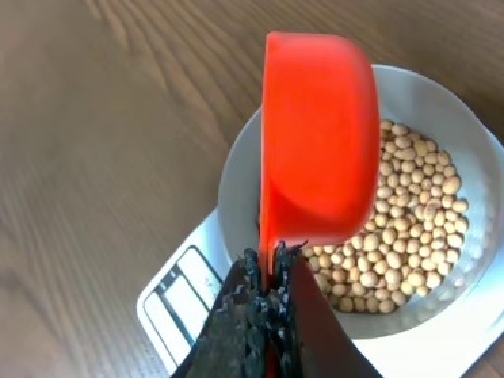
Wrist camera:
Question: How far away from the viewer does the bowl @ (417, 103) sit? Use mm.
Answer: Approx. 201 mm.

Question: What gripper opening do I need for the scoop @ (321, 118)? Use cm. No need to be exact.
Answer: Approx. 3 cm.

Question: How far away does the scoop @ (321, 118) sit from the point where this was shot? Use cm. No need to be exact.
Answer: Approx. 11 cm.

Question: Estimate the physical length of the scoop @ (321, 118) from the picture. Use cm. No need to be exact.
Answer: Approx. 6 cm.

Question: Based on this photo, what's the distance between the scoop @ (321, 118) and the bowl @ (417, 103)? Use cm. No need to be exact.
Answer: Approx. 11 cm.

